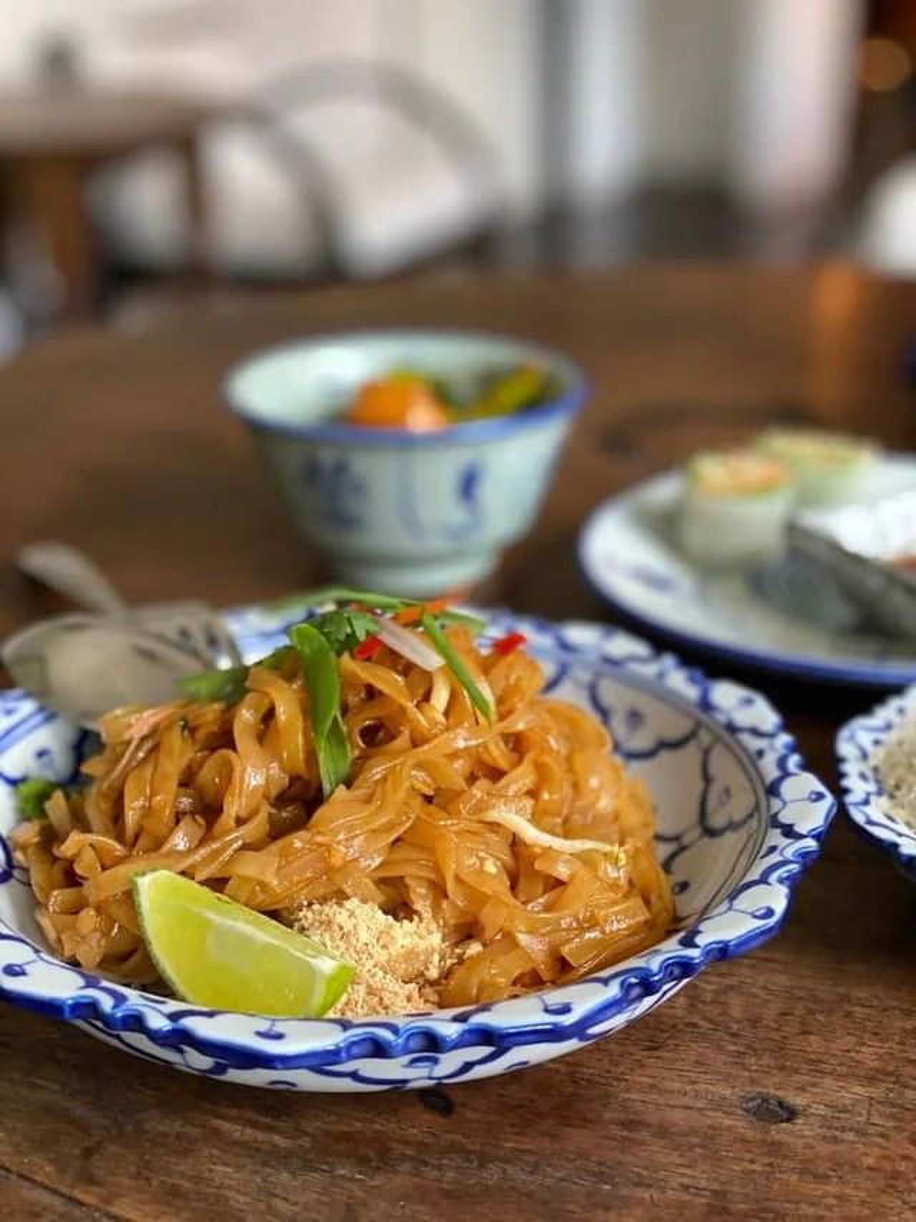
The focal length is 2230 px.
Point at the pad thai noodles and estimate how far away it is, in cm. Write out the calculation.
Location: (367, 803)
Endpoints: (35, 792), (653, 814)
Span in pixels = sqrt((653 - 35)^2 + (814 - 792)^2) = 618 px
Physical span: about 15.0 cm
Distance from the camera = focal length * physical span / span in pixels = 2230 * 15.0 / 618 = 54.1 cm
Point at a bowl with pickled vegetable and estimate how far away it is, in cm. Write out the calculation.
Location: (408, 445)
Endpoints: (231, 408), (557, 457)
Span in pixels = sqrt((557 - 231)^2 + (457 - 408)^2) = 330 px
Physical span: about 11.4 cm
Distance from the camera = focal length * physical span / span in pixels = 2230 * 11.4 / 330 = 77.0 cm
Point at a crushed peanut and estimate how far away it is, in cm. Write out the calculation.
Location: (378, 956)
Endpoints: (301, 905), (437, 996)
Span in pixels = sqrt((437 - 301)^2 + (996 - 905)^2) = 164 px
Physical span: about 3.7 cm
Distance from the camera = focal length * physical span / span in pixels = 2230 * 3.7 / 164 = 50.3 cm
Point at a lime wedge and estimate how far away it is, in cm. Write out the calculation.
Location: (234, 953)
Endpoints: (136, 905), (334, 1002)
Span in pixels = sqrt((334 - 136)^2 + (1002 - 905)^2) = 220 px
Physical span: about 4.9 cm
Distance from the camera = focal length * physical span / span in pixels = 2230 * 4.9 / 220 = 49.7 cm
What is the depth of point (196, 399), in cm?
102.3
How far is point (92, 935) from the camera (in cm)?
51.9
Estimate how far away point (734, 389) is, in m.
1.038
